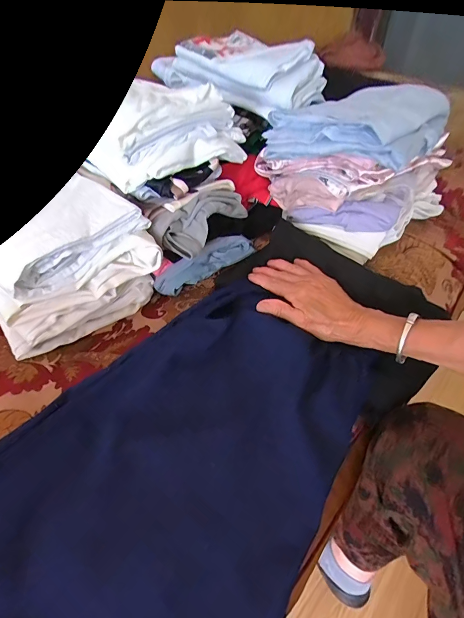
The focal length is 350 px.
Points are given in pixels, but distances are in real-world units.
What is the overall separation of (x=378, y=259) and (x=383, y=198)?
92 mm

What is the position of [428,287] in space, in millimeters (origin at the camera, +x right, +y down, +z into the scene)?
(309, -34, 546)

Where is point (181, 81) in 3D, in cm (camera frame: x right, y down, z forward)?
(-10.4, -46.3, 70.9)

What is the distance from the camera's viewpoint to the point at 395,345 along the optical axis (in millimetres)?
368

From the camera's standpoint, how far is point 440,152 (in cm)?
61.1

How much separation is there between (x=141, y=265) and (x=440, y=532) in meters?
0.416

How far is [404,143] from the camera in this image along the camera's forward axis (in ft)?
1.854

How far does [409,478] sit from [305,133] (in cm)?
46.8

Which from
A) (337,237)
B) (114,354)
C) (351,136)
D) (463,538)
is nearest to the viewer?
(463,538)

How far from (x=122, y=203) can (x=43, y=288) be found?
136mm

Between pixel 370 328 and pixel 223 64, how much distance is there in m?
0.559

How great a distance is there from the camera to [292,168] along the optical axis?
55.0cm

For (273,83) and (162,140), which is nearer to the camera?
(162,140)

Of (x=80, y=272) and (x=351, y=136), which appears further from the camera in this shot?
(x=351, y=136)

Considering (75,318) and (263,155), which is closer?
(75,318)

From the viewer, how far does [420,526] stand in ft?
1.083

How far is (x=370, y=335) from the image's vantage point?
37.9 cm

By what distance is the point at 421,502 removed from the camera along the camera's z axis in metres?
0.325

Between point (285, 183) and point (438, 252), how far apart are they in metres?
0.285

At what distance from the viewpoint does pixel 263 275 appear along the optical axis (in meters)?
0.462

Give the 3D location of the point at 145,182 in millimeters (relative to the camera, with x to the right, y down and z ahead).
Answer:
(-112, -163, 451)

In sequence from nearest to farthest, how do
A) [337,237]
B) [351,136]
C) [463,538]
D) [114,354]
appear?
[463,538] → [114,354] → [351,136] → [337,237]

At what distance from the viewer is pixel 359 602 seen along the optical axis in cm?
56.4
